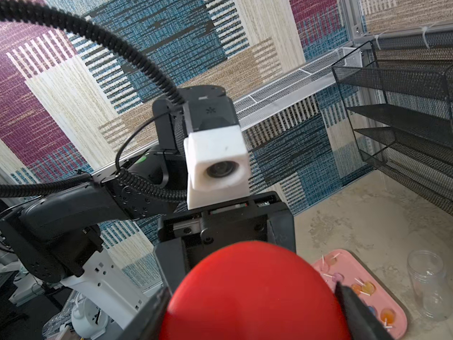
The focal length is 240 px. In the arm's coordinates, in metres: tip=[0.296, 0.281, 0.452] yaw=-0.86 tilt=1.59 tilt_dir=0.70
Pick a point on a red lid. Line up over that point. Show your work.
Red lid: at (254, 323)
Where the gripper would land: (255, 304)
Error right in the image ≈ 0.005 m
Error up in the image ≈ -0.017 m
Image right, in the arm's axes = (cos(yaw), sin(yaw)) = (cos(-0.86), sin(-0.86)) = (0.652, -0.758)
Image up, in the arm's axes = (-sin(yaw), cos(yaw)) = (0.758, 0.652)
Move = error right × image right + error up × image up = 0.005 × (0.652, -0.758) + (-0.017) × (0.758, 0.652) = (-0.010, -0.015) m
Goal = tip + move = (0.296, 0.281) + (-0.010, -0.015) = (0.286, 0.266) m
Length of the move = √((-0.010)² + (-0.015)²) = 0.018 m
Lined up before the move (within 0.02 m)? 0.018 < 0.02, so yes
